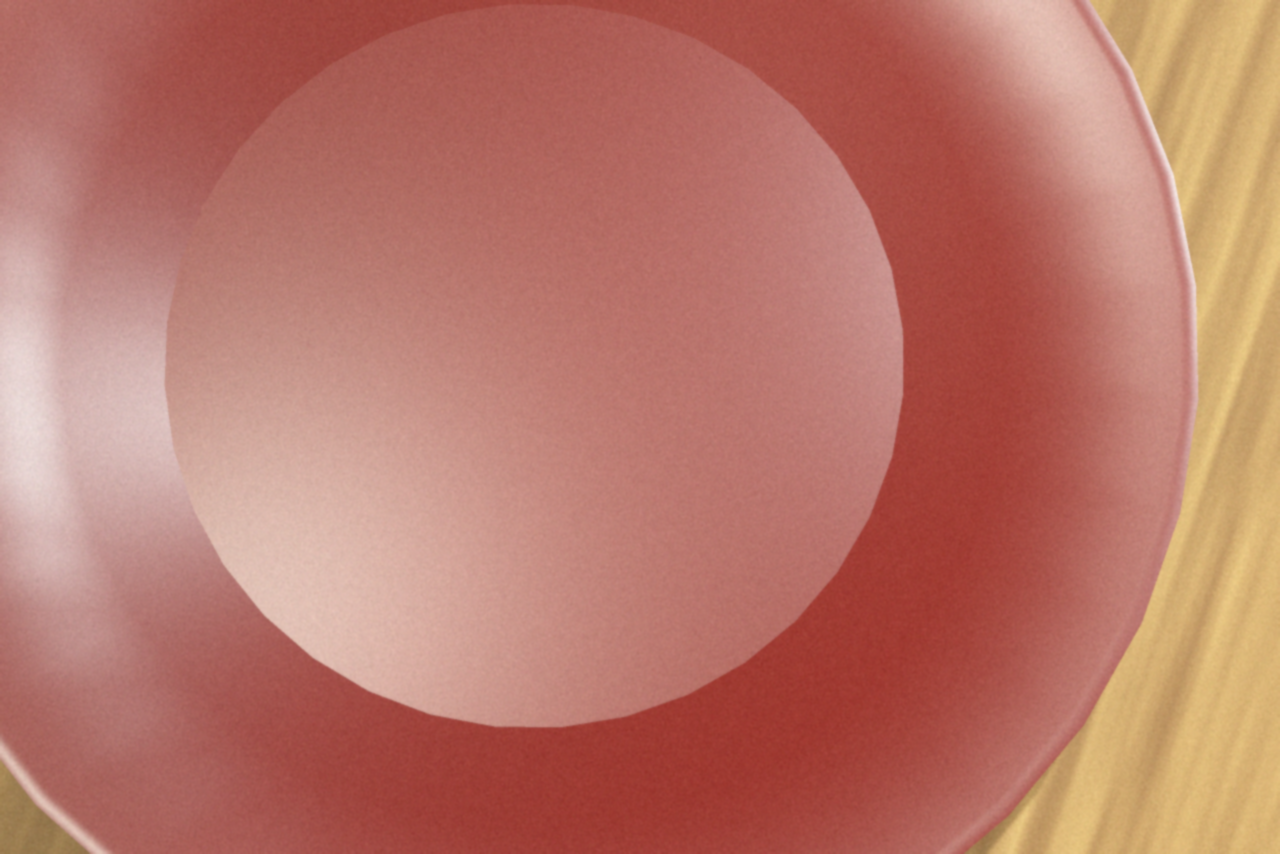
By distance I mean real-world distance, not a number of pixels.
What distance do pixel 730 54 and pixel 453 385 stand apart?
75 millimetres

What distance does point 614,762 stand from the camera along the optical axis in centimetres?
51.9

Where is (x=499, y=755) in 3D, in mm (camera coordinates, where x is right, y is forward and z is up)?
(-23, 520, -55)

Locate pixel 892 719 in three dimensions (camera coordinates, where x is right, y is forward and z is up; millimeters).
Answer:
(41, 514, -48)

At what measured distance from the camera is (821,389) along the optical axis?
1.749 ft

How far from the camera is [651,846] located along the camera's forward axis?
51.0cm

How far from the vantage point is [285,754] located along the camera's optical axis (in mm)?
516

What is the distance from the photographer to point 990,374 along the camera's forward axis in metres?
0.528

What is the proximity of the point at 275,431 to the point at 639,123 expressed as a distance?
0.270 ft

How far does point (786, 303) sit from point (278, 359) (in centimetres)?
8.7

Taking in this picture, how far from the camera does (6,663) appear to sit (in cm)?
50.8

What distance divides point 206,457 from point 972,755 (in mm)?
138

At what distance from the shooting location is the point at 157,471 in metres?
0.529

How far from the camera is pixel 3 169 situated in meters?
0.527

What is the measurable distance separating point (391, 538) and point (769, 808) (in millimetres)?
79

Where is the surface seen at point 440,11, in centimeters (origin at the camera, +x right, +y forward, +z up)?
(-3.5, 54.5, 7.2)

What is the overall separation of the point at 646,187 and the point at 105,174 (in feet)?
0.303

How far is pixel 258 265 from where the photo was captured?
537mm
